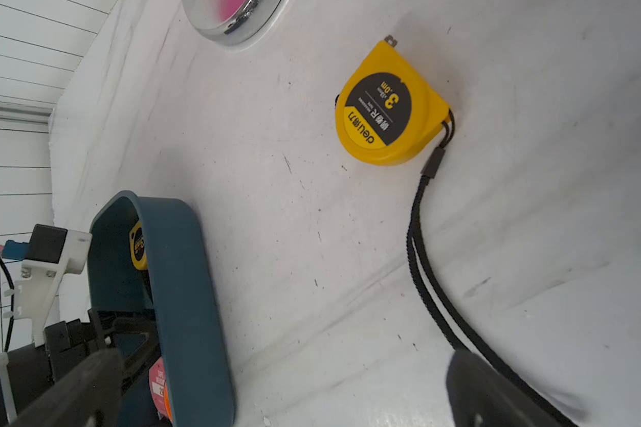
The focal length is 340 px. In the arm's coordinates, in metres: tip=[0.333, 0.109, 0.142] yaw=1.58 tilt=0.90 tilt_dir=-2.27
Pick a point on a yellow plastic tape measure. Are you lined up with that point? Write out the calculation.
Yellow plastic tape measure: at (391, 112)
Going straight down, the gripper lands at: (447, 289)
Offset right in the image ≈ -0.016 m
Offset up in the image ≈ 0.089 m
Image right, in the arm's axes = (cos(yaw), sin(yaw)) = (cos(1.58), sin(1.58)) = (-0.009, 1.000)
Image up, in the arm's axes = (-sin(yaw), cos(yaw)) = (-1.000, -0.009)
Move = offset right · image right + offset up · image up = -0.016 · (-0.009, 1.000) + 0.089 · (-1.000, -0.009) = (-0.089, -0.017) m
Goal = tip + move = (0.333, 0.109) + (-0.089, -0.017) = (0.244, 0.092) m
Distance to move = √((-0.089)² + (-0.017)²) = 0.091 m
Lined up (within 0.02 m)? 0.091 ≥ 0.02, so no
